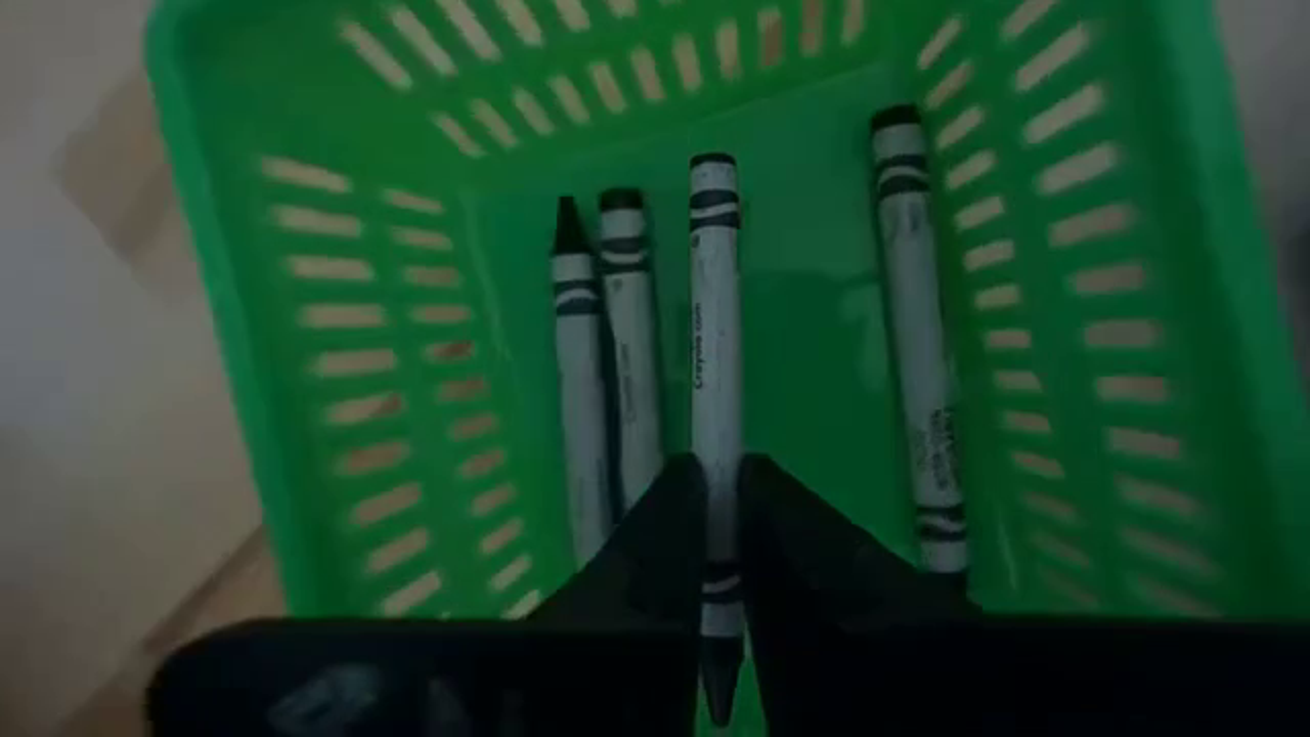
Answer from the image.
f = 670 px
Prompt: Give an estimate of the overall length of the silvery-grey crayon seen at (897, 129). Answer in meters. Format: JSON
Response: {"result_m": 0.080}

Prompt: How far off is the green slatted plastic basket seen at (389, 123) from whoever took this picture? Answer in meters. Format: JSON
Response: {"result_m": 0.107}

